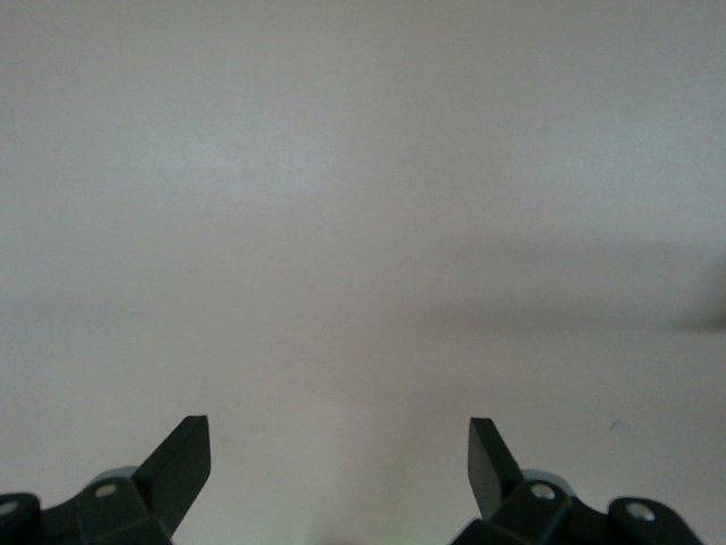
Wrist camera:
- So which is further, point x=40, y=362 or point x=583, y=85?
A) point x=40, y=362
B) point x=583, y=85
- A
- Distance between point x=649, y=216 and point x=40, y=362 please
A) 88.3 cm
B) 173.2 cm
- A
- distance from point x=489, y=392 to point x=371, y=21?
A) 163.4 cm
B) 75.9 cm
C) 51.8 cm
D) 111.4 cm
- C
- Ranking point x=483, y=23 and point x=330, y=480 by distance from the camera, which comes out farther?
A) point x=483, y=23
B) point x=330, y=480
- B
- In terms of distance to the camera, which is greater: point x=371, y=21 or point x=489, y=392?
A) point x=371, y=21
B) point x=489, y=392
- B
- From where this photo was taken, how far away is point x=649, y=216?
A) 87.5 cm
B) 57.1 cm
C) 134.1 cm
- B
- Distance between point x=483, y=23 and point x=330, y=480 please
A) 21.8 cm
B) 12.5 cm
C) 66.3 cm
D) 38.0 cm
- C
